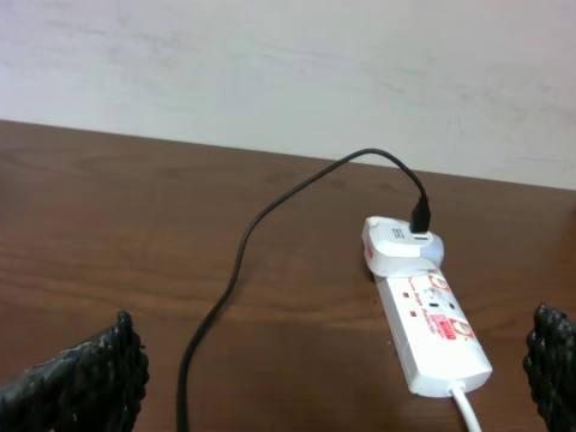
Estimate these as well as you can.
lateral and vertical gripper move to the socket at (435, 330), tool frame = 8.0 centimetres to the right, then 13.1 centimetres down
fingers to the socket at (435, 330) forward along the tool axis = 16.0 centimetres
